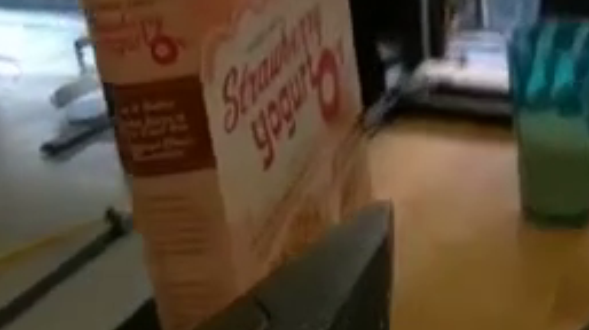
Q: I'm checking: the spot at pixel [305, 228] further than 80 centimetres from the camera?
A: No
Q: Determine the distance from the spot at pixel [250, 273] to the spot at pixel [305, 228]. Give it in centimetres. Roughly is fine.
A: 6
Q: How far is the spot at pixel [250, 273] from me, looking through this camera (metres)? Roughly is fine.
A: 0.35
